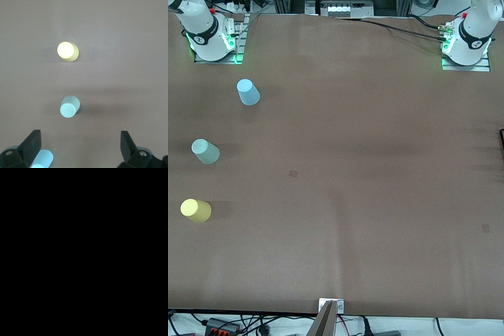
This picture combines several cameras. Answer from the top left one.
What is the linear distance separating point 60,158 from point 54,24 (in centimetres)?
57.6

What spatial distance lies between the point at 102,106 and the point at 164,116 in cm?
26.9

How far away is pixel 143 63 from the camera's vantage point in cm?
53.2

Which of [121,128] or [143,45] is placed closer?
[143,45]

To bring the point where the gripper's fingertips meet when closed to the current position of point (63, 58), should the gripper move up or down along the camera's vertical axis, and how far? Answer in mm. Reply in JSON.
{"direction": "up", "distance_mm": 149}

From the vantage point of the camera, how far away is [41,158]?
1.838 feet

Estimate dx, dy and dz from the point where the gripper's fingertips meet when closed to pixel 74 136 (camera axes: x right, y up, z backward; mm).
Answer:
(-38, -170, -429)

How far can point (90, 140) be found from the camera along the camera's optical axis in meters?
0.590

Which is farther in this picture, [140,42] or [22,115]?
[22,115]

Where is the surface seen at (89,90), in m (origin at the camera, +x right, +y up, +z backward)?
(0.022, -0.027, -0.561)

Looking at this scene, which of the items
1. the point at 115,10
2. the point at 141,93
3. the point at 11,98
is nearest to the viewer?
the point at 115,10

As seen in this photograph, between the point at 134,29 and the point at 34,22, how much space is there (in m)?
0.394

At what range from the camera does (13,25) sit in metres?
0.545

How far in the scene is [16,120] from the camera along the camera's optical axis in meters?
0.600

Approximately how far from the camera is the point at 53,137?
1.967 ft

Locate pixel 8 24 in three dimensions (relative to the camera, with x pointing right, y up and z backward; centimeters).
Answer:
(-29.8, 23.4, -54.6)

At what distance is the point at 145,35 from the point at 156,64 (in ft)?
0.401

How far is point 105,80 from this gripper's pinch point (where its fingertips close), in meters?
0.404

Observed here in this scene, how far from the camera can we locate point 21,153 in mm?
115

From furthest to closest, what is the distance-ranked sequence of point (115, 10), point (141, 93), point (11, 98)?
point (11, 98) → point (141, 93) → point (115, 10)

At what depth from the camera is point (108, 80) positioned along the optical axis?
0.551 metres

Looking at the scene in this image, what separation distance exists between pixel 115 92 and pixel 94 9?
336mm

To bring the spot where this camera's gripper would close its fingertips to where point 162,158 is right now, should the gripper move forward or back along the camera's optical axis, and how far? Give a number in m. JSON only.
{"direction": "back", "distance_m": 0.067}

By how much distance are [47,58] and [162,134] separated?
58.2 centimetres

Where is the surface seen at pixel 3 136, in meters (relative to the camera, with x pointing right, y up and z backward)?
(-0.357, -0.235, -0.614)

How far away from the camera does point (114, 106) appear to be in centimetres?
56.3

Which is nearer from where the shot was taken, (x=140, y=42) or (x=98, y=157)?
(x=140, y=42)
